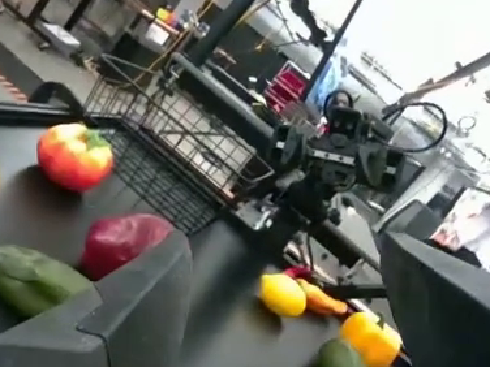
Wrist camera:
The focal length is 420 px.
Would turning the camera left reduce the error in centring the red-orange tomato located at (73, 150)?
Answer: yes
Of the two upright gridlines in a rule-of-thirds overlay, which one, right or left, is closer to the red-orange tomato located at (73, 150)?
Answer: left
